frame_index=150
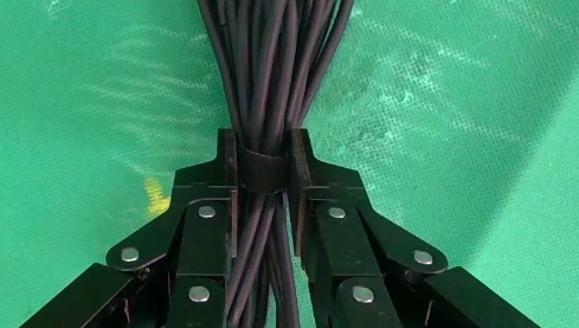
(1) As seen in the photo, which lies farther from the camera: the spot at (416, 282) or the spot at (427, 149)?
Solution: The spot at (427, 149), I'd say.
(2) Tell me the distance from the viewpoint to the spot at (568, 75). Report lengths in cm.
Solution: 17.6cm from the camera.
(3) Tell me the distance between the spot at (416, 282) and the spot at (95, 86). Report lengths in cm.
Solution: I get 11.9cm.
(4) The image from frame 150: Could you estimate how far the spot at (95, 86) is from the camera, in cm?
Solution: The spot at (95, 86) sits about 16.7cm away.
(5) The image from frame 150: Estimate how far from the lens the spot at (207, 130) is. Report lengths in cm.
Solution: 17.2cm.
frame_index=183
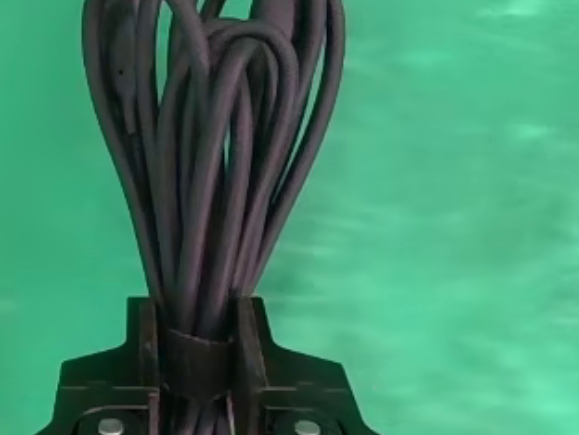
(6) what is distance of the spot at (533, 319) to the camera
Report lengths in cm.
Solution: The spot at (533, 319) sits about 21.1cm away.
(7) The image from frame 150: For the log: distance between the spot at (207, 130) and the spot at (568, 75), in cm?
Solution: About 12.0cm, straight-line.
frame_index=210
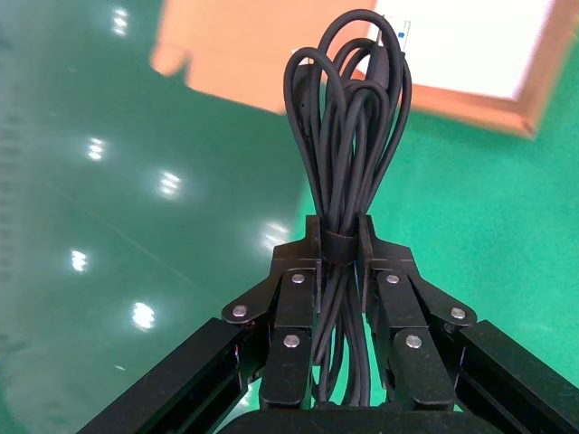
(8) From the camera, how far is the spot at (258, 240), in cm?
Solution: Looks like 46.7cm.
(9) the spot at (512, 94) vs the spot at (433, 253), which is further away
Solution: The spot at (433, 253) is deeper.
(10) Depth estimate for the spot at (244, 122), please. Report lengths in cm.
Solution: 47.2cm, roughly.
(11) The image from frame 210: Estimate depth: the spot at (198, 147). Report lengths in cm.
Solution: 51.8cm, roughly.
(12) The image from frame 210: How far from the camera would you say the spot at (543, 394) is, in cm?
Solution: About 7.7cm.
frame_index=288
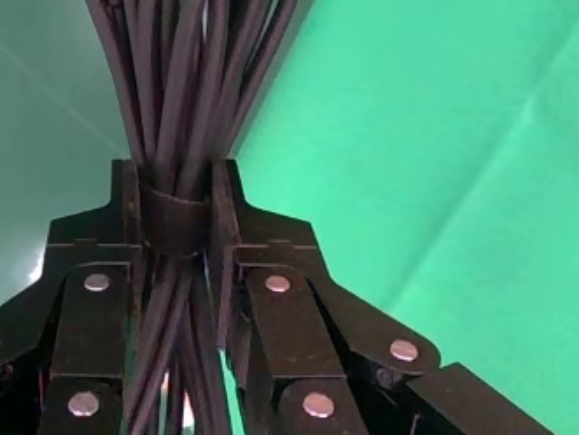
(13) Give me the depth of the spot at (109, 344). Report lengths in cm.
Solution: It's about 10.5cm away.
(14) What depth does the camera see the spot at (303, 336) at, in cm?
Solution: The camera is 11.1cm from the spot at (303, 336).
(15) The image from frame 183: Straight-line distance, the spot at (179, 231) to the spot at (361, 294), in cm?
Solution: approx 7.2cm
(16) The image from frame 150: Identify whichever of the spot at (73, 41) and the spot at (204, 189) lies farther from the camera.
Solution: The spot at (73, 41) lies farther out.
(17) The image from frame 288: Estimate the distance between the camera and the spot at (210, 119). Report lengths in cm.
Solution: The camera is 15.2cm from the spot at (210, 119).
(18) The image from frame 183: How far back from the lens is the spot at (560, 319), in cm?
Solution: Somewhere near 21.1cm.
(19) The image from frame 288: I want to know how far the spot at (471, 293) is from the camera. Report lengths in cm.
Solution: The depth is 39.2cm.
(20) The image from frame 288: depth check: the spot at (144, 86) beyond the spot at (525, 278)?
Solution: No
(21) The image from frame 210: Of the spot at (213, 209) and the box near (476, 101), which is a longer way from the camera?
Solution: The spot at (213, 209) is farther.
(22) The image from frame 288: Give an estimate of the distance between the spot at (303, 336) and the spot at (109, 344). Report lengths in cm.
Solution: roughly 2.7cm
